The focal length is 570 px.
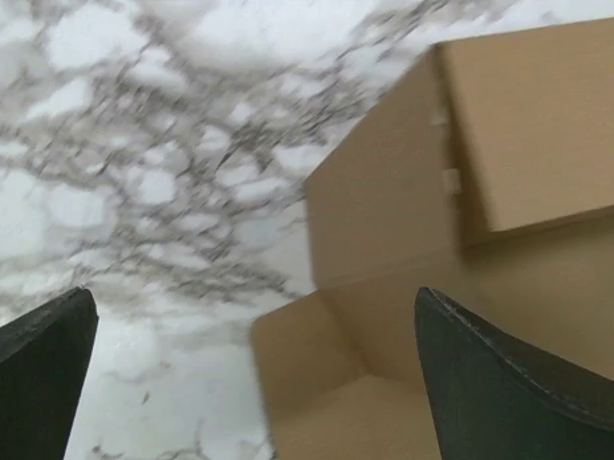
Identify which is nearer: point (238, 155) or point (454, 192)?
point (454, 192)

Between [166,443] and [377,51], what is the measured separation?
26.9 centimetres

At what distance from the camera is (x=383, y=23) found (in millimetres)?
379

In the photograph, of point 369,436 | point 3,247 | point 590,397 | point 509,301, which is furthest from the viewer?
point 509,301

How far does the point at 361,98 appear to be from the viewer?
36.5 cm

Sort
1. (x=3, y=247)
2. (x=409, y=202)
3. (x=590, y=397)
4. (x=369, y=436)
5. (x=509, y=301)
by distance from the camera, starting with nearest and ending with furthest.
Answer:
(x=590, y=397), (x=409, y=202), (x=3, y=247), (x=369, y=436), (x=509, y=301)

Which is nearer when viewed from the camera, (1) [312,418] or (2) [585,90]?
(2) [585,90]

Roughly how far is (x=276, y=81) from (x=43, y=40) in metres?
0.14

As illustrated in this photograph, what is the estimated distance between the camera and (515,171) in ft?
0.56

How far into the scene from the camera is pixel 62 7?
0.33 meters

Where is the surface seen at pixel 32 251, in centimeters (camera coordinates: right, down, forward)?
(-14.9, 1.1, 30.5)

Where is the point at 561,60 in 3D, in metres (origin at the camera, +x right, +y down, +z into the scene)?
(0.079, -0.053, 0.182)

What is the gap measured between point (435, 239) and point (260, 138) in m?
0.19

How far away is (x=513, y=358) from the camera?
3.86 inches

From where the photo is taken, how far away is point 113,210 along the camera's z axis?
1.045ft

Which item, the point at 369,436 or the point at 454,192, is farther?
the point at 369,436

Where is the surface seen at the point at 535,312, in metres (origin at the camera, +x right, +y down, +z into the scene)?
(0.143, 0.051, 0.366)

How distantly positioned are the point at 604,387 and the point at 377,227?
147 mm

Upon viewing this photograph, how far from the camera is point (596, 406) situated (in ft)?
0.25

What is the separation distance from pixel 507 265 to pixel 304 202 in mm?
136

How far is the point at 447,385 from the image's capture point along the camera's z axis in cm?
12.3

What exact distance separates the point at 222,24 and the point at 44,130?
12.5 centimetres

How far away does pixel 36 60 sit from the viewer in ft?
1.06
